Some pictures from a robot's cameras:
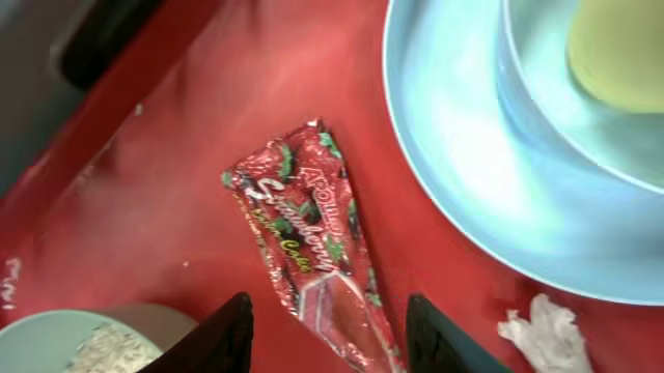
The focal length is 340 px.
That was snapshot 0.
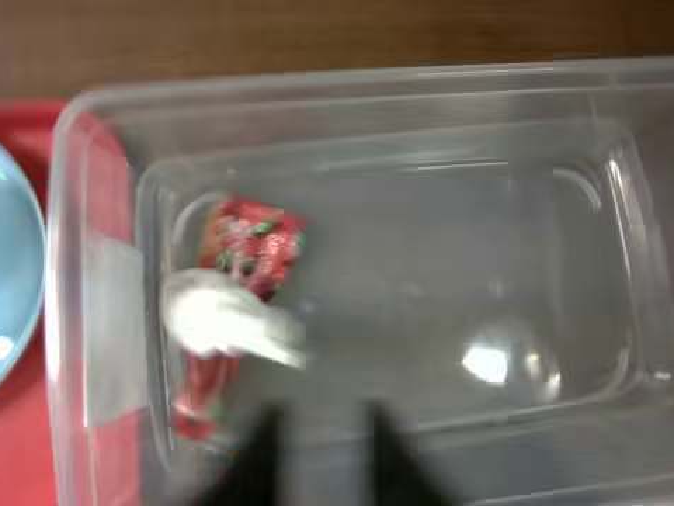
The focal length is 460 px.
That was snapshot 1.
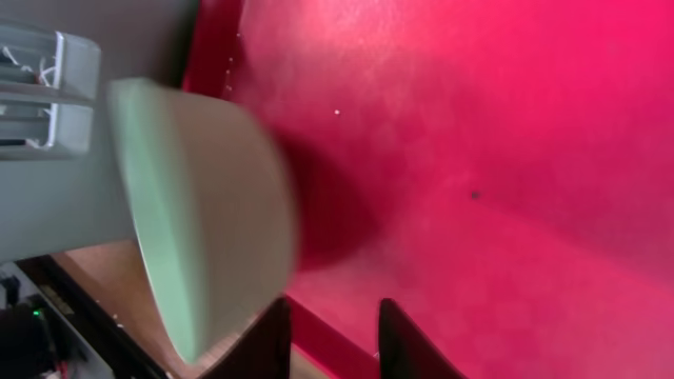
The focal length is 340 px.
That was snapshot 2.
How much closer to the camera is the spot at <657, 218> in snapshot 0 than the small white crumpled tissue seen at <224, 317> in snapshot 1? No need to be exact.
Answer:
10 cm
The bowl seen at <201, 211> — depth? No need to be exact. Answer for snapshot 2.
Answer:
around 11 cm
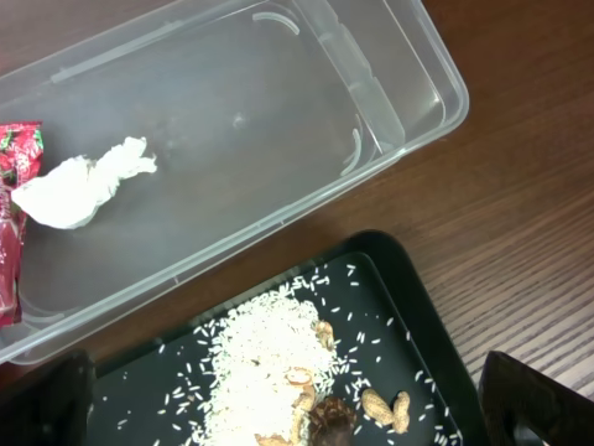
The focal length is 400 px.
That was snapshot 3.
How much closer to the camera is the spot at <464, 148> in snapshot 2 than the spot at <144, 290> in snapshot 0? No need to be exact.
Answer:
3 cm
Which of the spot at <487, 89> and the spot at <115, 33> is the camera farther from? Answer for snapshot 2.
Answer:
the spot at <115, 33>
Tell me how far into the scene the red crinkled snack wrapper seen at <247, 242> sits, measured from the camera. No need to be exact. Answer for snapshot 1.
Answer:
around 26 cm
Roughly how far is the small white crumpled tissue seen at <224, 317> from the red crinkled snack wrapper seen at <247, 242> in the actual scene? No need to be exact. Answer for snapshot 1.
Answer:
around 5 cm
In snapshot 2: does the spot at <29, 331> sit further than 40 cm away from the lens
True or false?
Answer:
false
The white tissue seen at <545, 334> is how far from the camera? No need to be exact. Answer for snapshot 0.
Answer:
around 13 cm
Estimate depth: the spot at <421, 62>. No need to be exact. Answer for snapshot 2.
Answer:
around 14 cm
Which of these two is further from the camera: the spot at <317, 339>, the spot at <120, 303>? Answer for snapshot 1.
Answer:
the spot at <317, 339>
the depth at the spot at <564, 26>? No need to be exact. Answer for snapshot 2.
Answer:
around 12 cm
